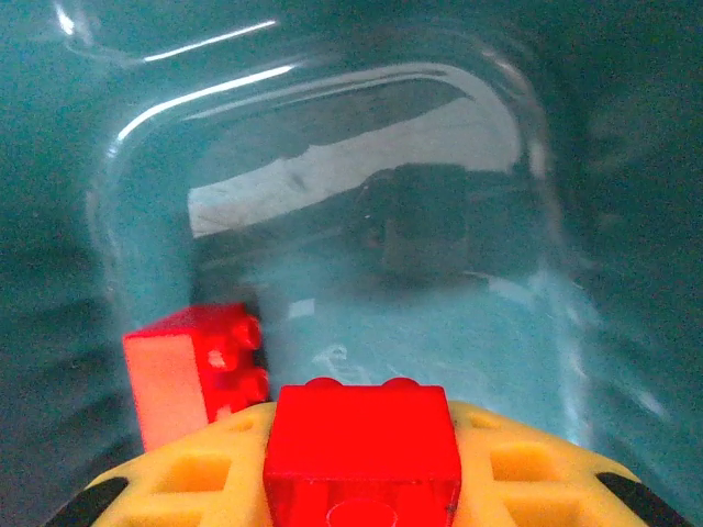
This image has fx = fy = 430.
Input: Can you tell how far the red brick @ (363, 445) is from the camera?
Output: 0.064 m or so.
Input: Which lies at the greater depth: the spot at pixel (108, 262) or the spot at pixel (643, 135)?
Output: Probably the spot at pixel (108, 262).
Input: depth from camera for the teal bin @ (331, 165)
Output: Around 0.121 m.
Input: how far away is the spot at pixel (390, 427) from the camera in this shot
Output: 0.067 m from the camera.
